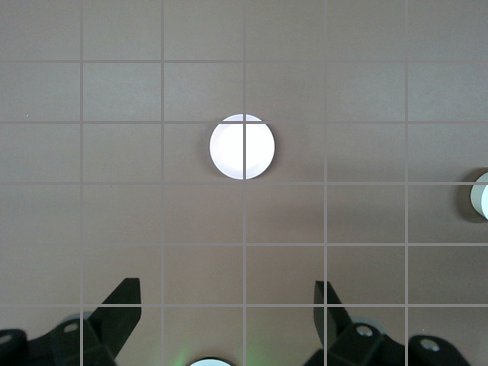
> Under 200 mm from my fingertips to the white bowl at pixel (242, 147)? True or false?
False
